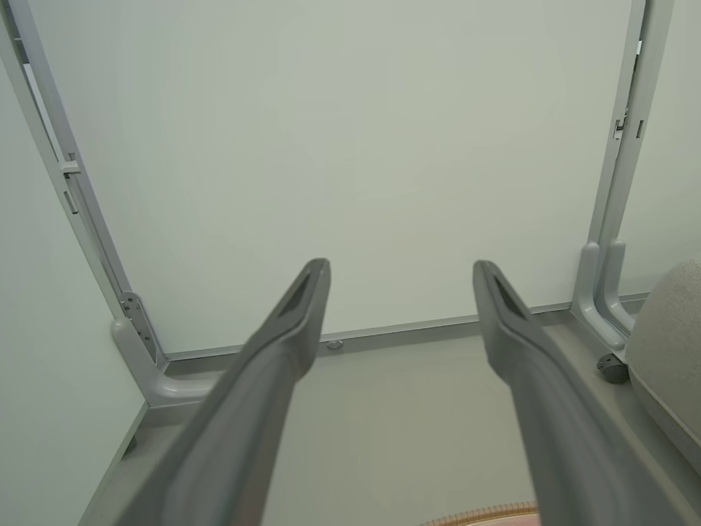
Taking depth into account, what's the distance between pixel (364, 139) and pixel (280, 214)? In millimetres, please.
196
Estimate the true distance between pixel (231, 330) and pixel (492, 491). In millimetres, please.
549
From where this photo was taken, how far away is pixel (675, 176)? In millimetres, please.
652
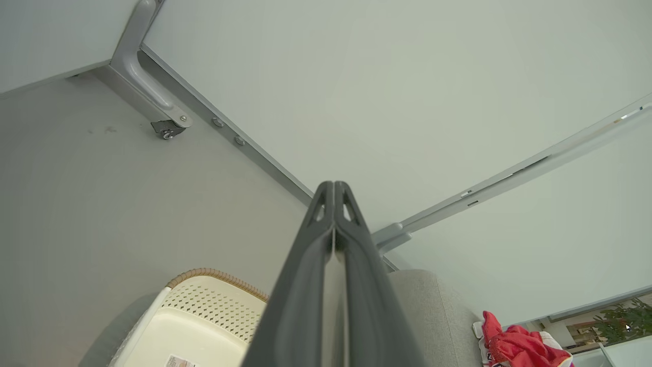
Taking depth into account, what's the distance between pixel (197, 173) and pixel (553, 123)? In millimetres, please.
916
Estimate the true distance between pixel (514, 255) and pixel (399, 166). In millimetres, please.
613
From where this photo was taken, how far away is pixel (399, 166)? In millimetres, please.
747
